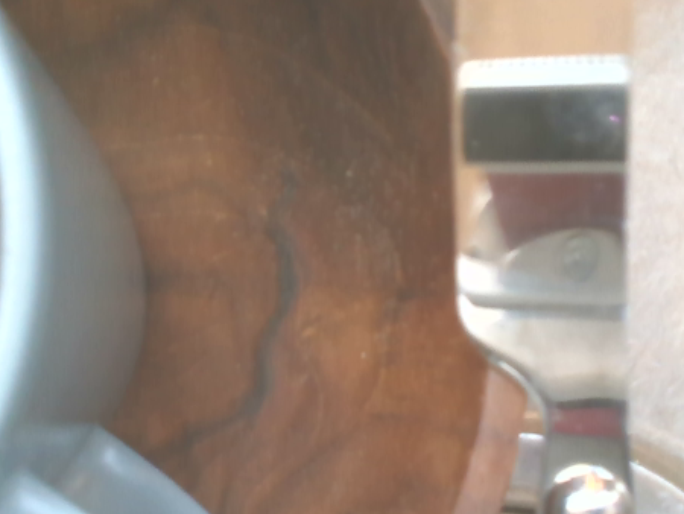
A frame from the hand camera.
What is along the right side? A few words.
A shiny metal object
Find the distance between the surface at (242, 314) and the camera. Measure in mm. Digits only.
161
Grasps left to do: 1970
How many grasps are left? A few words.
1970 grasps
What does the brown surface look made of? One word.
Wood
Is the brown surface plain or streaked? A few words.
Streaked with dark lines
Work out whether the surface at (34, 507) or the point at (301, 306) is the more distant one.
point at (301, 306)
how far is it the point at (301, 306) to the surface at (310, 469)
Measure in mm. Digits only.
28
